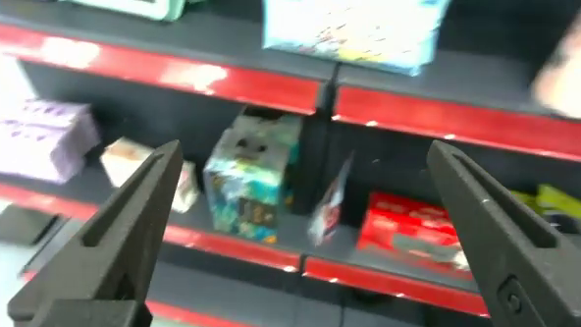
Along the viewing direction, how far away is the red box @ (416, 227)?
Options: 947 mm | 242 mm | 601 mm | 381 mm
=> 601 mm
What is the distance between the camera and the colourful carton @ (249, 174)?
Options: 372 mm | 551 mm
=> 551 mm
Say the depth of the lilac pack @ (33, 138).
Options: 1080 mm | 753 mm | 1548 mm | 2220 mm
=> 753 mm
